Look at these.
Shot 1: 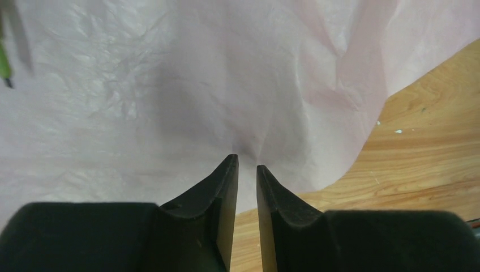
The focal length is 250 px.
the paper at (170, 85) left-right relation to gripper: Left
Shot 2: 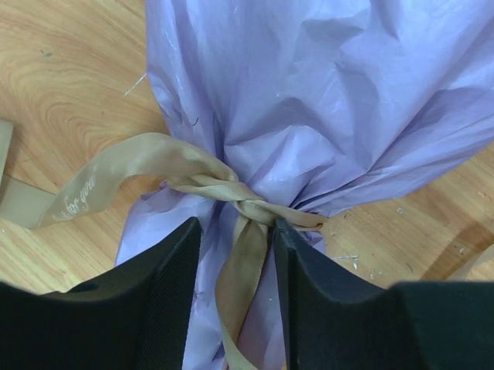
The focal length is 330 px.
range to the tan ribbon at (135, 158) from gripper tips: 5 cm
